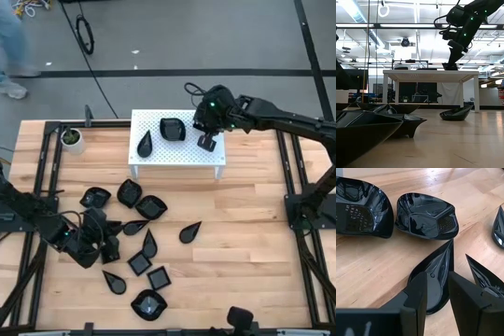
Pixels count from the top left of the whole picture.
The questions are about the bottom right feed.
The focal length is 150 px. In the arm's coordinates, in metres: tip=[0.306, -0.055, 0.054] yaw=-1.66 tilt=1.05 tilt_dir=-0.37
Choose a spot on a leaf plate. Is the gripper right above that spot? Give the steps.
Leaf plate: pixel (435, 270)
Where the gripper would land: (408, 305)
Error right in the picture ≈ 0.024 m
Error up in the picture ≈ 0.038 m
Picture right, in the arm's axes = (cos(yaw), sin(yaw)) = (cos(-1.66), sin(-1.66)) = (-0.089, -0.996)
Picture up, in the arm's axes = (-sin(yaw), cos(yaw)) = (0.996, -0.089)
Move = error right * picture right + error up * picture up = 0.024 * (-0.089, -0.996) + 0.038 * (0.996, -0.089) = (0.036, -0.027) m
Target = tip + move = (0.306, -0.055) + (0.036, -0.027) = (0.342, -0.082) m
Distance to move = sqrt(0.036^2 + (-0.027)^2) = 0.045 m
Lined up (within 0.02 m)? 0.045 >= 0.02, so no
